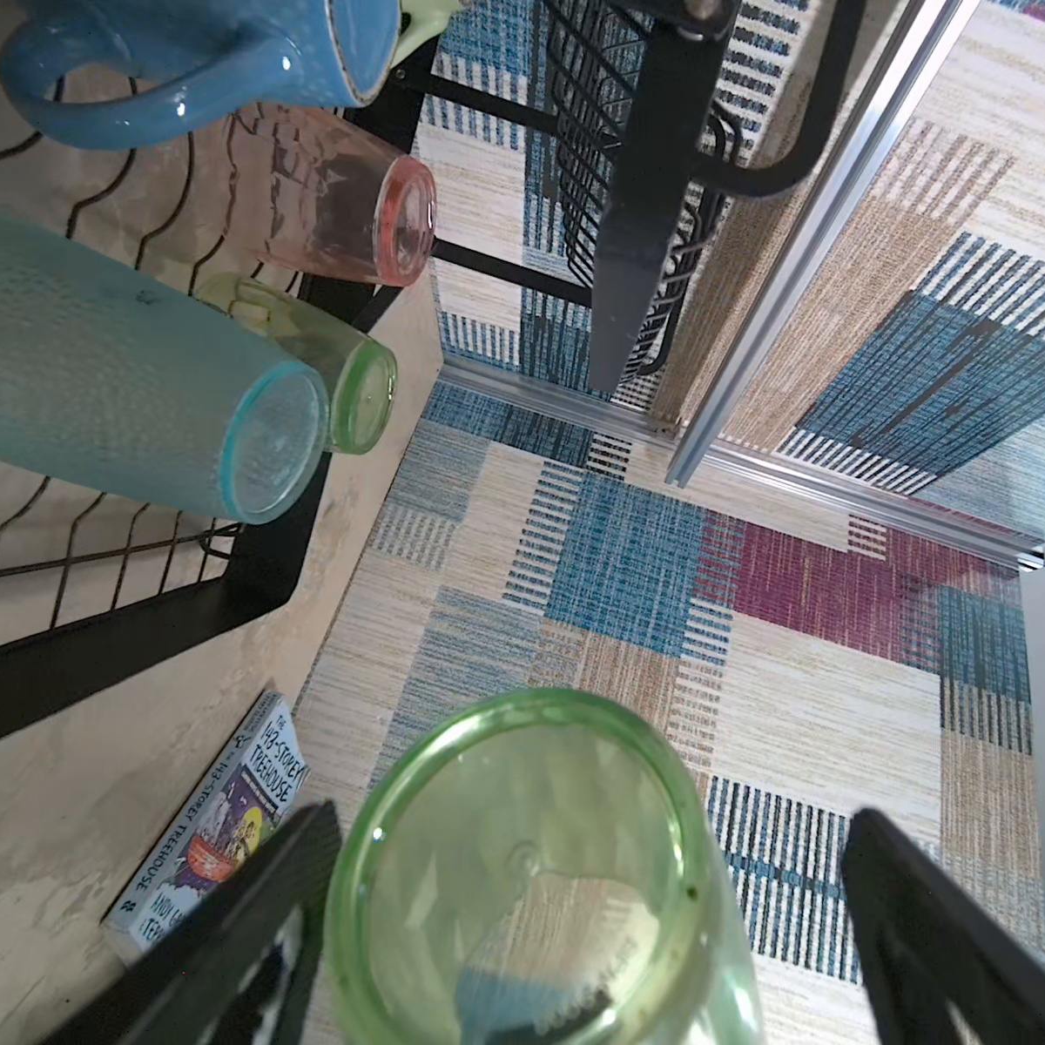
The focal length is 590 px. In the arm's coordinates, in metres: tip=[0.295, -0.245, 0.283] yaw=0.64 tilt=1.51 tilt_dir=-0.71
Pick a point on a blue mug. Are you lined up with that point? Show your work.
Blue mug: at (226, 52)
Going straight down, the gripper lands: left of the picture
Gap right in the picture ≈ 0.122 m
Gap up in the picture ≈ -0.124 m
Picture right, in the arm's axes = (cos(yaw), sin(yaw)) = (cos(0.64), sin(0.64)) = (0.802, 0.597)
Picture up, in the arm's axes = (-sin(yaw), cos(yaw)) = (-0.597, 0.802)
Move = gap right × picture right + gap up × picture up = 0.122 × (0.802, 0.597) + (-0.124) × (-0.597, 0.802) = (0.172, -0.027) m
New position = tip + move = (0.295, -0.245) + (0.172, -0.027) = (0.467, -0.272) m
Distance to move = √(0.172² + (-0.027)²) = 0.174 m
Lined up (within 0.02 m)? 0.174 ≥ 0.02, so no
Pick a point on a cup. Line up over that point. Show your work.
Cup: at (29, 350)
Going straight down, the gripper lands: left of the picture
Gap right in the picture ≈ 0.026 m
Gap up in the picture ≈ -0.102 m
Picture right, in the arm's axes = (cos(yaw), sin(yaw)) = (cos(0.64), sin(0.64)) = (0.802, 0.597)
Picture up, in the arm's axes = (-sin(yaw), cos(yaw)) = (-0.597, 0.802)
Move = gap right × picture right + gap up × picture up = 0.026 × (0.802, 0.597) + (-0.102) × (-0.597, 0.802) = (0.082, -0.066) m
New position = tip + move = (0.295, -0.245) + (0.082, -0.066) = (0.377, -0.311) m
Distance to move = √(0.082² + (-0.066)²) = 0.105 m
Lined up before moving (within 0.02 m)? 0.105 ≥ 0.02, so no
